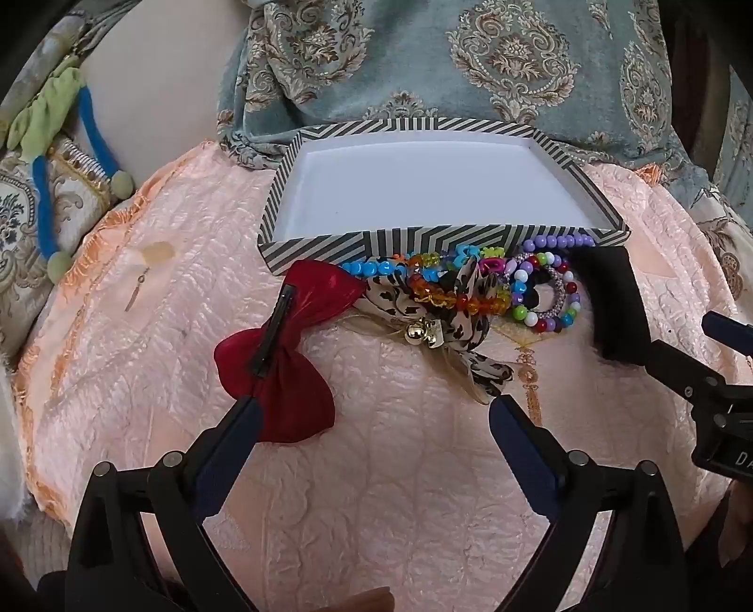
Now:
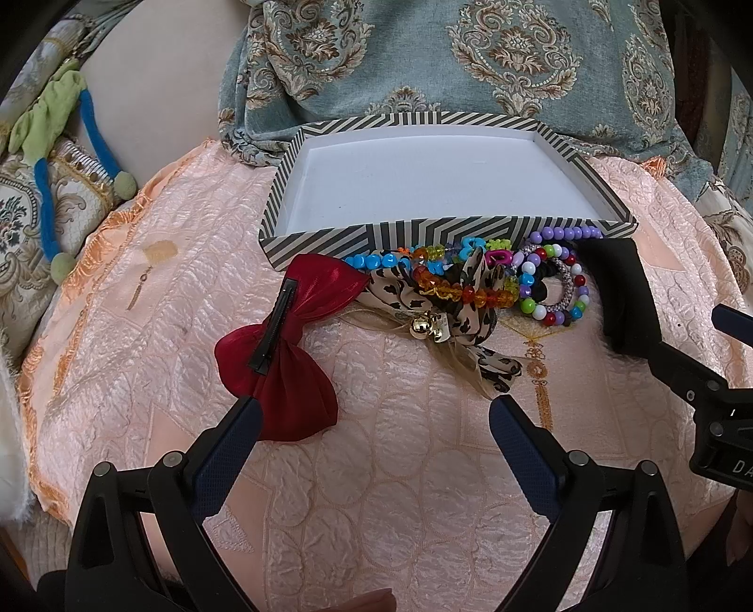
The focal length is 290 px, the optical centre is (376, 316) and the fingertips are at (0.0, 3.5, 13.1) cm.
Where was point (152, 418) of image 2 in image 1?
[152, 420]
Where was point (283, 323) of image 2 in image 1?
[282, 328]
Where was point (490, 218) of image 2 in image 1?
[484, 226]
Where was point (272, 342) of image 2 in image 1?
[271, 346]
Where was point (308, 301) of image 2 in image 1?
[306, 306]
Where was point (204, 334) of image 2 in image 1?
[202, 337]
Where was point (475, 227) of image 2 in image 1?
[470, 235]
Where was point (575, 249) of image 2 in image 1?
[568, 256]
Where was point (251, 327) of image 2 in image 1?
[250, 331]
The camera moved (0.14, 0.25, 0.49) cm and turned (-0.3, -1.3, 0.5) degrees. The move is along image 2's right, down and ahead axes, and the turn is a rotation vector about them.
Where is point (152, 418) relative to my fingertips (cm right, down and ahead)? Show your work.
Match in image 1: (152, 420)
Lens distortion: too large to triangulate
Estimated depth ≈ 13.6 cm
Right of the camera ≈ -14.4 cm
Down from the camera ≈ 6.6 cm
From the fingertips = (right, down, depth) - fingertips = (-14.4, 6.6, 13.6) - (0.0, 3.5, 13.1) = (-14.4, 3.1, 0.5) cm
Between the fingers? no
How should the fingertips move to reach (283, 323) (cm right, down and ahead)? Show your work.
Match in image 1: (282, 328)
Lens distortion: small
Without the rotation = (282, 328) rotated by (0.3, 1.3, -0.5) degrees = (289, 327)
Shift in x = 289 - 283 = 6 px, too small to triangulate
Estimated depth ≈ 15.0 cm
Right of the camera ≈ -5.0 cm
Down from the camera ≈ 0.4 cm
From the fingertips = (right, down, depth) - fingertips = (-5.0, 0.4, 15.0) - (0.0, 3.5, 13.1) = (-5.0, -3.1, 1.9) cm
Between the fingers? no
